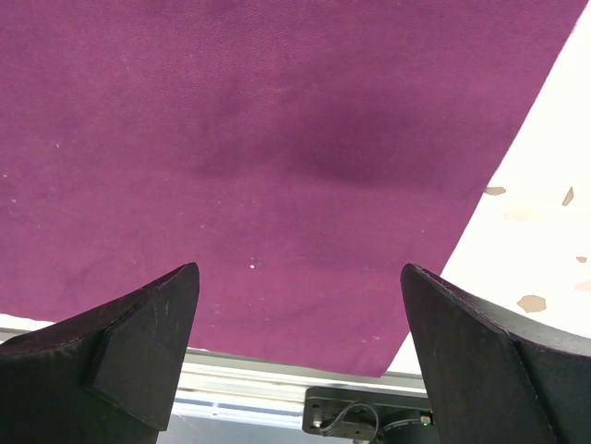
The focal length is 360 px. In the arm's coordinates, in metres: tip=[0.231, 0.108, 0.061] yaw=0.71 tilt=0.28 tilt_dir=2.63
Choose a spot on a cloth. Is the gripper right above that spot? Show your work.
Cloth: at (298, 147)
Where the gripper would land: (310, 203)
Error right in the picture ≈ -0.006 m
Error up in the picture ≈ 0.031 m
Picture right, in the arm's axes = (cos(yaw), sin(yaw)) = (cos(0.71), sin(0.71)) = (0.758, 0.652)
Picture up, in the arm's axes = (-sin(yaw), cos(yaw)) = (-0.652, 0.758)
Move = error right · picture right + error up · picture up = -0.006 · (0.758, 0.652) + 0.031 · (-0.652, 0.758) = (-0.025, 0.020) m
Goal = tip + move = (0.231, 0.108) + (-0.025, 0.020) = (0.206, 0.128) m
Length of the move = √((-0.025)² + 0.020²) = 0.032 m
Lined up (within 0.02 m)? 0.032 ≥ 0.02, so no
